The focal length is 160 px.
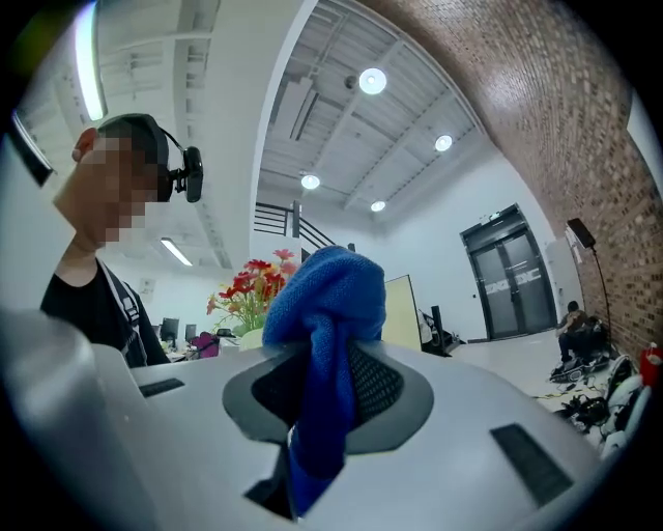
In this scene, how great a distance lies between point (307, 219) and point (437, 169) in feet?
17.393

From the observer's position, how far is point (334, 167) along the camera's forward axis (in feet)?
16.692

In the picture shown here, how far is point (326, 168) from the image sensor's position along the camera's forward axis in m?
5.104

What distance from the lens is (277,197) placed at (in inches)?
217.23

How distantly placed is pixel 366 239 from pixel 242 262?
5.178 meters

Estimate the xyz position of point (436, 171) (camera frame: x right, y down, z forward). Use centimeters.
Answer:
(391.0, -334.3, 466.0)

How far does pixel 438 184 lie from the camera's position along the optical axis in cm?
478.9

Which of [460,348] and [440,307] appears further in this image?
[440,307]

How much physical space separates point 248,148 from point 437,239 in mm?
5866

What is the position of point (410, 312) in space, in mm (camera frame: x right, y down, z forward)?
(1165, 738, 2079)

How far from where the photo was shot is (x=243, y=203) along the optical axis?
158.5cm

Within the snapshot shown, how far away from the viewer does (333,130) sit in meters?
3.730

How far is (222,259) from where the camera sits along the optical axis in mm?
3776

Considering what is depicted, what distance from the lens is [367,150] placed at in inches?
177.32

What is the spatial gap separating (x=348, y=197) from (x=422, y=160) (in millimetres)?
3337

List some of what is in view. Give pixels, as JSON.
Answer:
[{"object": "blue cloth", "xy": [325, 342]}]

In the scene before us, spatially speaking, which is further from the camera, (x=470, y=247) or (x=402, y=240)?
(x=402, y=240)

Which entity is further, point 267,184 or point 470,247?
point 267,184
